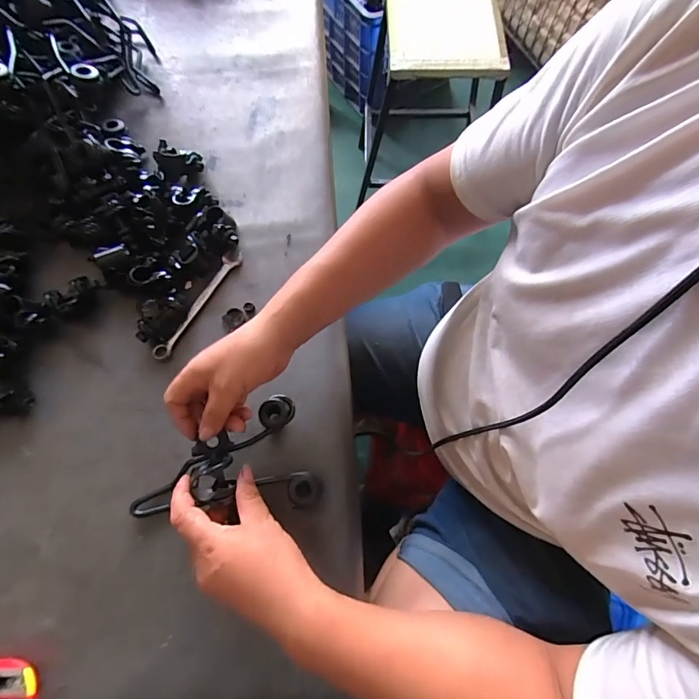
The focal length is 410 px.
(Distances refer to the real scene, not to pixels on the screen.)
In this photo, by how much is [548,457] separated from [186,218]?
0.497 meters

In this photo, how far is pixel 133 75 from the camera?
0.600 meters

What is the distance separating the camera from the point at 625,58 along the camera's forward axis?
22.6 centimetres

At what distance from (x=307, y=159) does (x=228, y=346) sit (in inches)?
12.85

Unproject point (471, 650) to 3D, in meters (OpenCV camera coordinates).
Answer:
(0.096, 0.237, 0.320)

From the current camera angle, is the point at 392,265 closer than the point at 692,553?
No

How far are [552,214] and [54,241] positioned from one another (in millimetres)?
580

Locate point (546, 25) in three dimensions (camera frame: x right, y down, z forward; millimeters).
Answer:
(636, -1044, 1308)

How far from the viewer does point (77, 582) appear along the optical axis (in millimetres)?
416

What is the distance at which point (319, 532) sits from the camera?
42.8 cm

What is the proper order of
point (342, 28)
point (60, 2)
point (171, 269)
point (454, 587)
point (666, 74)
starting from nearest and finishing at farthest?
point (666, 74) → point (454, 587) → point (171, 269) → point (60, 2) → point (342, 28)

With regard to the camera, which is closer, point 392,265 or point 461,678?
point 461,678

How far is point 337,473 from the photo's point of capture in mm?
449

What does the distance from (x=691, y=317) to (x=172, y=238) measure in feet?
1.717

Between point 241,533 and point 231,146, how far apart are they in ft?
1.704

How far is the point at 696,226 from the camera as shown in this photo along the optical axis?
0.200 metres

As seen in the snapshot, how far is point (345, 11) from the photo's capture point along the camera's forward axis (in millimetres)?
1252

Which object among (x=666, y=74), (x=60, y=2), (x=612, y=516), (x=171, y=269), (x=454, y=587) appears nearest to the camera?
(x=666, y=74)

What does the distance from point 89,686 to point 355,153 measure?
154.1cm

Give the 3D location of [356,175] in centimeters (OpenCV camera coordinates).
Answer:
(2.4, -63.2, 147.6)

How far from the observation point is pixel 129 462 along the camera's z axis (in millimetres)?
437

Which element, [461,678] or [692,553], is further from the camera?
[461,678]

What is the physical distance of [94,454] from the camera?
434mm
